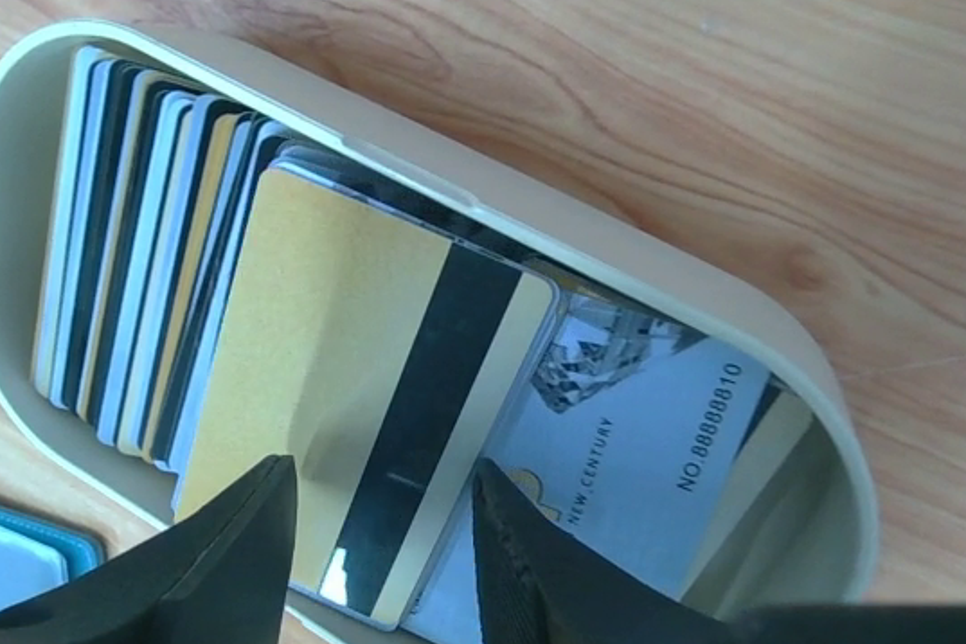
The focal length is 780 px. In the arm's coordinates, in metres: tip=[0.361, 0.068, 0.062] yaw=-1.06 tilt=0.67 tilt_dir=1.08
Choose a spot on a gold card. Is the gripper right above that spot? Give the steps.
Gold card: at (346, 330)
Where the gripper would land: (378, 473)
Error right in the image ≈ -0.005 m
Error up in the image ≈ 0.028 m
Image right, in the arm's axes = (cos(yaw), sin(yaw)) = (cos(-1.06), sin(-1.06)) = (0.489, -0.872)
Image up, in the arm's axes = (-sin(yaw), cos(yaw)) = (0.872, 0.489)
Move = error right × image right + error up × image up = -0.005 × (0.489, -0.872) + 0.028 × (0.872, 0.489) = (0.022, 0.018) m
Target = tip + move = (0.361, 0.068) + (0.022, 0.018) = (0.383, 0.086) m
Length of the move = √(0.022² + 0.018²) = 0.028 m
Lined up (within 0.02 m)? 0.028 ≥ 0.02, so no
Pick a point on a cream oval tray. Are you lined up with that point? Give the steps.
Cream oval tray: at (661, 268)
Where the gripper would land: (378, 473)
Error right in the image ≈ 0.047 m
Error up in the image ≈ 0.041 m
Image right, in the arm's axes = (cos(yaw), sin(yaw)) = (cos(-1.06), sin(-1.06)) = (0.489, -0.872)
Image up, in the arm's axes = (-sin(yaw), cos(yaw)) = (0.872, 0.489)
Move = error right × image right + error up × image up = 0.047 × (0.489, -0.872) + 0.041 × (0.872, 0.489) = (0.059, -0.021) m
Target = tip + move = (0.361, 0.068) + (0.059, -0.021) = (0.420, 0.047) m
Length of the move = √(0.059² + (-0.021)²) = 0.063 m
Lined up (within 0.02 m)? 0.063 ≥ 0.02, so no
